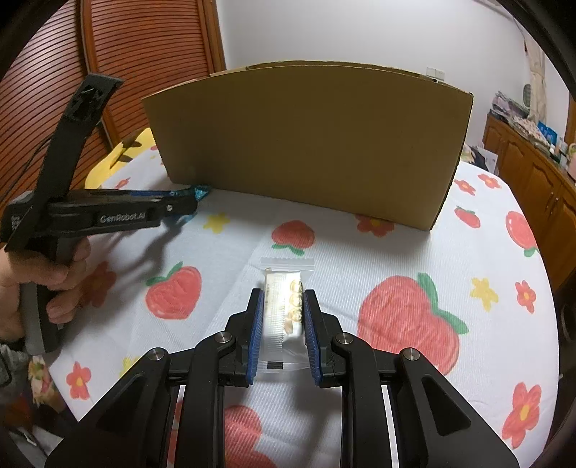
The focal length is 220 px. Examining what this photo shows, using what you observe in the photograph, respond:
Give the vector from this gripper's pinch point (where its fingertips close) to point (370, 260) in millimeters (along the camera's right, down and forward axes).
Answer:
(63, -20, 22)

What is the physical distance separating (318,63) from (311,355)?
37.9 cm

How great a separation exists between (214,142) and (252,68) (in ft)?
0.82

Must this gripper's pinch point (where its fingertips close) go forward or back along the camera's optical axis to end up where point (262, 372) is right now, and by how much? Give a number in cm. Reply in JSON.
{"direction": "back", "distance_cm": 2.5}

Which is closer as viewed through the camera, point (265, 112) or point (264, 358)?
point (264, 358)

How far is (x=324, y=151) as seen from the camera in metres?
0.15

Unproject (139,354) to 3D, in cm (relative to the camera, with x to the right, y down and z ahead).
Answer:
(-9.5, 7.8, 11.0)

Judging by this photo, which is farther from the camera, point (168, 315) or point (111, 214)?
point (168, 315)

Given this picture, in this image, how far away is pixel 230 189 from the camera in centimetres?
22.7

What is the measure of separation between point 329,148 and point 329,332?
125 mm

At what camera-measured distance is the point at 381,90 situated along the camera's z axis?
0.338 feet

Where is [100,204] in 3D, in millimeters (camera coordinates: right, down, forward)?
(-109, -20, 99)

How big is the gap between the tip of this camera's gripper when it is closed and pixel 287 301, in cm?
2.0

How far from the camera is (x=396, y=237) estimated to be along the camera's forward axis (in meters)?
0.16

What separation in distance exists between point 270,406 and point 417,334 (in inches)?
3.72

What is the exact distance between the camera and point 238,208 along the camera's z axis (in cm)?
20.7

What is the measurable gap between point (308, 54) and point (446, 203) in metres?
1.97

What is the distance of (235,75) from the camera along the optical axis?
0.418 feet

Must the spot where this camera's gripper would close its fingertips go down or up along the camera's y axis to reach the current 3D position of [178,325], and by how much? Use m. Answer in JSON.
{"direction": "down", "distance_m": 0.021}

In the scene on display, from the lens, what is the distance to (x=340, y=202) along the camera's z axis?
0.18 meters

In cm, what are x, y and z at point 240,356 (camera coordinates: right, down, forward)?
(-1.5, 4.2, 7.0)

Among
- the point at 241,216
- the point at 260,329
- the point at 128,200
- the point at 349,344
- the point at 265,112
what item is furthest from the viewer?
the point at 241,216

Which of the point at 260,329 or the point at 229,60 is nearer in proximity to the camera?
the point at 260,329

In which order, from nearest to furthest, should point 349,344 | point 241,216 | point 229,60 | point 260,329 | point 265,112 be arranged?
point 349,344
point 260,329
point 265,112
point 241,216
point 229,60

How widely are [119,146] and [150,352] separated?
0.79 metres

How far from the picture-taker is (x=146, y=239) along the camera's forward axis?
7.44 inches

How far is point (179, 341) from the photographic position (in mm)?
119
